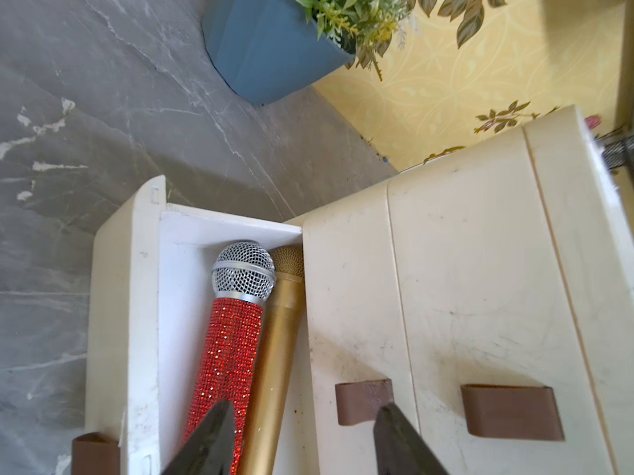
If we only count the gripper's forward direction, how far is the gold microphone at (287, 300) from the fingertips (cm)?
14.7 cm forward.
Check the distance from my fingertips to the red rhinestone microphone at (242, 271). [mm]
142 mm, roughly.
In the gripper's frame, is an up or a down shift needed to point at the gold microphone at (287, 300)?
To aim directly at the gold microphone at (287, 300), the end effector must shift, in its own frame, down.
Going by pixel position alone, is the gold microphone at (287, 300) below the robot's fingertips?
No.
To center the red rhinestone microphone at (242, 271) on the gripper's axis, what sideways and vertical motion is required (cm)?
You'd move 4.3 cm to the left and 2.6 cm down.
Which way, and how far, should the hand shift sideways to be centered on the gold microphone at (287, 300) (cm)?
From here, 1.1 cm to the left.
